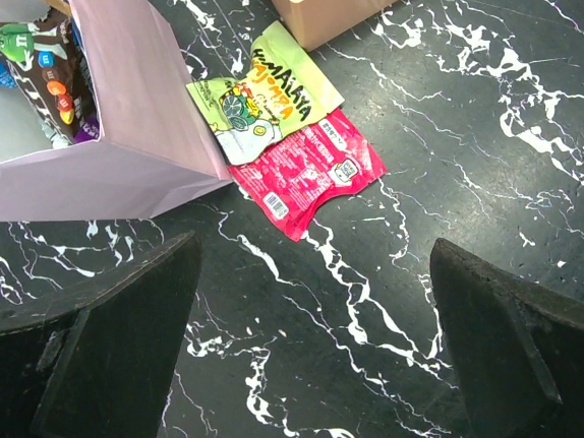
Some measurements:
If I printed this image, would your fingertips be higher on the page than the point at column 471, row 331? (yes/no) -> Yes
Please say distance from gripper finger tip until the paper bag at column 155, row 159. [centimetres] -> 9.1 cm
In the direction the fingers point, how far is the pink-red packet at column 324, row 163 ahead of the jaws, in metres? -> 0.150 m
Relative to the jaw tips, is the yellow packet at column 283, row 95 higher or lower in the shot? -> Higher
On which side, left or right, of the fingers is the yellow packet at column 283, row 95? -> Left
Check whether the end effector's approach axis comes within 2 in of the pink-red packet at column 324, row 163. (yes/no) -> No
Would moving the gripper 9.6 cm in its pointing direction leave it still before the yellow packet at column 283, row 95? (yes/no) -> Yes
